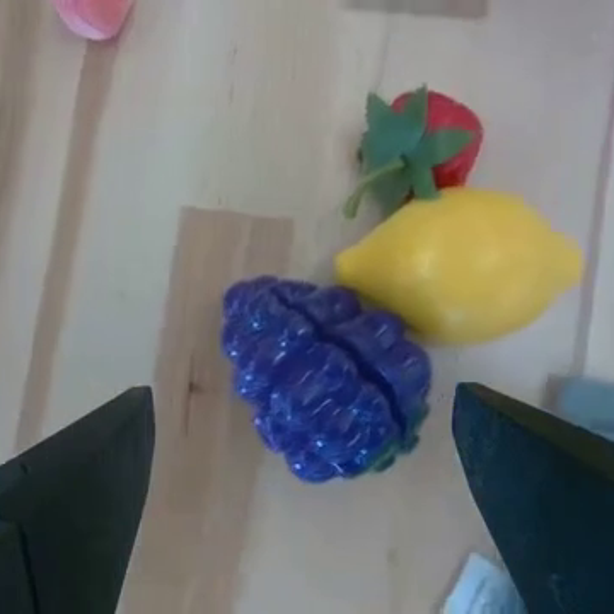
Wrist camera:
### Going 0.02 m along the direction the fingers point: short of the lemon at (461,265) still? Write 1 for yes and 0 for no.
1

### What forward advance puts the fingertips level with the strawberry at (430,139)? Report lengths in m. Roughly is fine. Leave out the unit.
0.06

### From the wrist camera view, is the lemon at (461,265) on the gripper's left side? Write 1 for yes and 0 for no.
0

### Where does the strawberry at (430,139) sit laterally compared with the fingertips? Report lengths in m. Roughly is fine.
0.04 right

